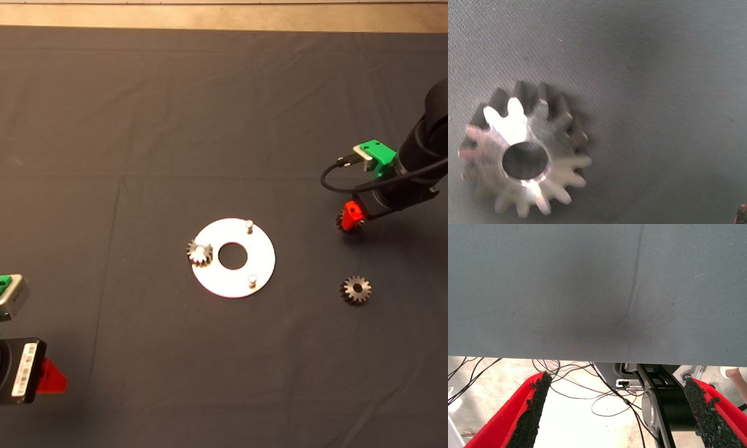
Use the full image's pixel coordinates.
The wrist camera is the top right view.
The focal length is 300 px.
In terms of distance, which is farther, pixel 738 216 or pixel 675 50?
pixel 675 50

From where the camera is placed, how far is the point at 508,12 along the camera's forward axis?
0.105m

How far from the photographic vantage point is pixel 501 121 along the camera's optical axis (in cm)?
9.6

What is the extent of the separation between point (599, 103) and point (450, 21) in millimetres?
61

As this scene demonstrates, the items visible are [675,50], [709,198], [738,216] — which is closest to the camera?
[738,216]

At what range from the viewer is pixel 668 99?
125 mm

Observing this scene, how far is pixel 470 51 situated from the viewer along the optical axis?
106 mm

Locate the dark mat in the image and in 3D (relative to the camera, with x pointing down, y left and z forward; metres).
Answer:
(687, 46), at (-0.024, -0.033, 0.121)

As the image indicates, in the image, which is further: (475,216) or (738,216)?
(475,216)

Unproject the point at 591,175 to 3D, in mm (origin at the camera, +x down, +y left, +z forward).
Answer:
(28, 3, 129)

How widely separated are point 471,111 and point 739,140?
113mm

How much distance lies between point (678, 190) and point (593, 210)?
0.130ft

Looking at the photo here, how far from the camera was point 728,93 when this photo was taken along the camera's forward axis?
0.425ft

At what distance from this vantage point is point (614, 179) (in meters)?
0.132

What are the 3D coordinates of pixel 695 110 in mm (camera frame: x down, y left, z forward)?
(0, -40, 129)

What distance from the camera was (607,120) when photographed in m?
0.123

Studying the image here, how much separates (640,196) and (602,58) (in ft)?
0.211

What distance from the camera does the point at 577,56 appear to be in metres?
0.114
